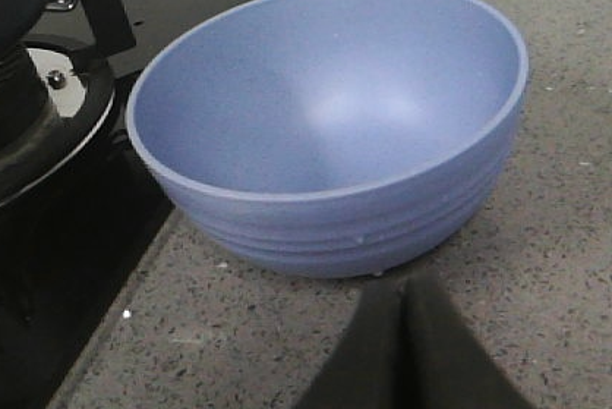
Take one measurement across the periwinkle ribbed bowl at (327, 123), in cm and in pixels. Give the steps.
Actual span ≈ 13.4 cm
Edge pixels: (128, 129), (516, 129)
Span in the image = 516 - 128 = 388 px
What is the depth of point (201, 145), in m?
0.29
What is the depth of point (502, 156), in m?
0.25
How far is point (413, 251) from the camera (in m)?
0.25
